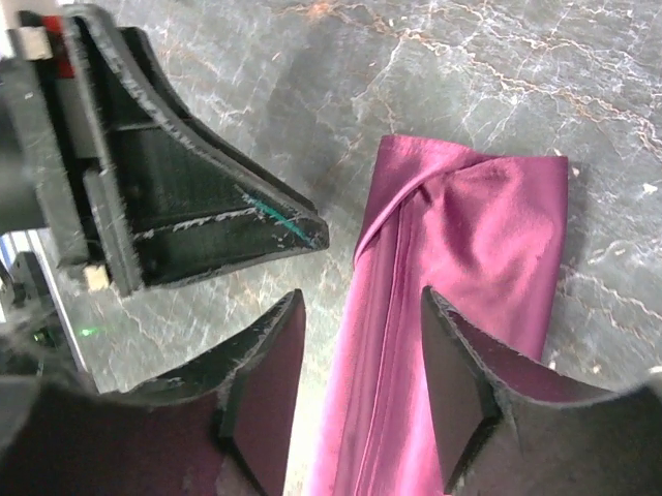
Q1. As seen in the photo, which lies farther from the camera: the spot at pixel <118, 114> or the spot at pixel <479, 371>?
A) the spot at pixel <479, 371> B) the spot at pixel <118, 114>
A1. B

Q2. As seen in the photo, which lies farther from the camera: the spot at pixel <236, 427> or the spot at pixel <530, 60>?
A) the spot at pixel <530, 60> B) the spot at pixel <236, 427>
A2. A

Q3. As seen in the photo, which lies farther from the camera: the spot at pixel <321, 333> or the spot at pixel <473, 219>?
A) the spot at pixel <473, 219> B) the spot at pixel <321, 333>
A3. B

Q4. what depth is the spot at pixel <644, 373> at
A) 11 in B) 6 in
A4. B

